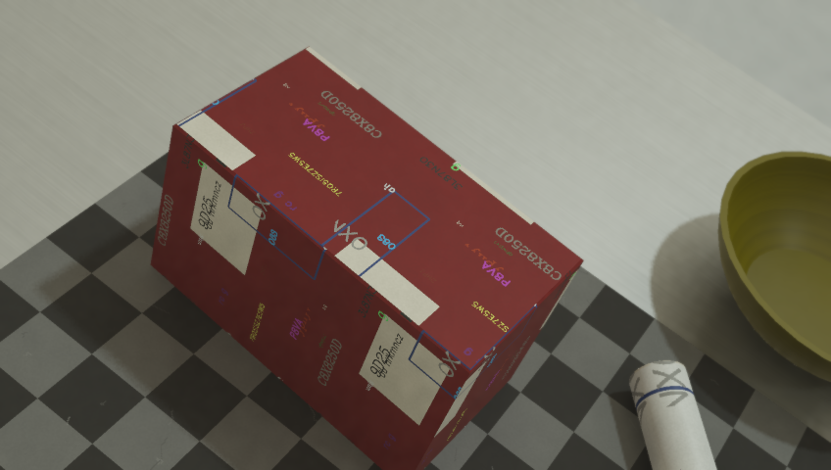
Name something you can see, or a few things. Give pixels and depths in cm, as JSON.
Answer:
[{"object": "box", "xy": [354, 258], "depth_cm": 33.3}]

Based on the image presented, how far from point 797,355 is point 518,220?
134 mm

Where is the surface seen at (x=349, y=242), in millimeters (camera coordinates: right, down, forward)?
(-19, 2, 336)

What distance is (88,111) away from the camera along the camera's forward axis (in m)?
0.438

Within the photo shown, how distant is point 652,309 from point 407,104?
135 mm

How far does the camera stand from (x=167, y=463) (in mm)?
354

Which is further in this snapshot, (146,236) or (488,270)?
(146,236)

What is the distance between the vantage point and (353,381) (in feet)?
1.171

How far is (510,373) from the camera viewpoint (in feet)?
1.303

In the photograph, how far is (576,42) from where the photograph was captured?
55.0 cm

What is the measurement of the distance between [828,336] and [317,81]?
0.237 metres

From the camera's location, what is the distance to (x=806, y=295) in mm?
476

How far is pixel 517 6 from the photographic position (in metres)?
0.556

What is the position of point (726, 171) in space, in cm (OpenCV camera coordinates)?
(14.1, -2.9, 51.9)

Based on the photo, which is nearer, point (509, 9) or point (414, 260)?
point (414, 260)

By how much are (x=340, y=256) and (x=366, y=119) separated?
2.31 inches

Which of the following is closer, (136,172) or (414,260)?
(414,260)

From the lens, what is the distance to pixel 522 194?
47.4cm
